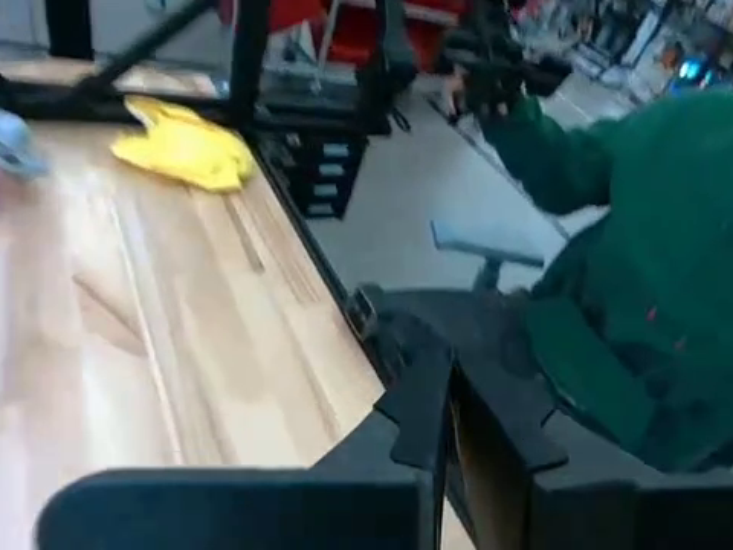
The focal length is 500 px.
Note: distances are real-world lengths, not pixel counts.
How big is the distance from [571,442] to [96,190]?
627 millimetres

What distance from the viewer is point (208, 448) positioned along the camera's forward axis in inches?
15.89

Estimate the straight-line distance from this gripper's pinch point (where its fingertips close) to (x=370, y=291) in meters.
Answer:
0.397

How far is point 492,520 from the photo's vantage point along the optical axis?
0.242 ft

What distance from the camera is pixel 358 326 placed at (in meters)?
0.520

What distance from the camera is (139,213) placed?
0.573 metres

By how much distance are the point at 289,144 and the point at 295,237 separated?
0.282 m

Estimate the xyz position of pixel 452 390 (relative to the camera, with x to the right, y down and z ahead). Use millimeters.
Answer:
(16, 21, 89)

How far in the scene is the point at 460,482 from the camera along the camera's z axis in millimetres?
437

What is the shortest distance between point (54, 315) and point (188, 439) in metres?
0.170

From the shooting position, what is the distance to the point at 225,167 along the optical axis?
64.5cm

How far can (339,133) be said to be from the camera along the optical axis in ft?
2.818

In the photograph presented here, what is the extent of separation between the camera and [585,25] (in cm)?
383.4

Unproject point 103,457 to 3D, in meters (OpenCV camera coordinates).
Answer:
(-0.195, 0.136, 0.379)

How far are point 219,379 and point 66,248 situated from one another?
0.214 meters

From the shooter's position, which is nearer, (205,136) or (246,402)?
(246,402)

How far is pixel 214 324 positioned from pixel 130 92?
414mm

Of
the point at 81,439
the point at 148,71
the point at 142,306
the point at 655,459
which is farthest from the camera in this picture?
the point at 148,71

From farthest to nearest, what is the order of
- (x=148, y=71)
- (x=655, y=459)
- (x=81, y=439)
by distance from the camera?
(x=148, y=71)
(x=655, y=459)
(x=81, y=439)

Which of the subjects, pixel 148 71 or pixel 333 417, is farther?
pixel 148 71

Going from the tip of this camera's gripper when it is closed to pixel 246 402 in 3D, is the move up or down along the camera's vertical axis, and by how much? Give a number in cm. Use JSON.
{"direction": "down", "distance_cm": 9.2}

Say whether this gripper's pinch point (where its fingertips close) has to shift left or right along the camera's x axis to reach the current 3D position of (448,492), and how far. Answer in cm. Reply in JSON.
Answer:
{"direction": "right", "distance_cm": 5.3}

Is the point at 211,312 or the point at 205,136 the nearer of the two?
the point at 211,312

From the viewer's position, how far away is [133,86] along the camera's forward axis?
732mm

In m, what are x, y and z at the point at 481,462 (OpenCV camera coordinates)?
(0.019, 0.030, 0.078)

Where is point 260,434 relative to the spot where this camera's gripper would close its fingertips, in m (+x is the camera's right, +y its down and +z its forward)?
(-0.107, 0.115, 0.315)

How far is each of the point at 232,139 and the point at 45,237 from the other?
252 millimetres
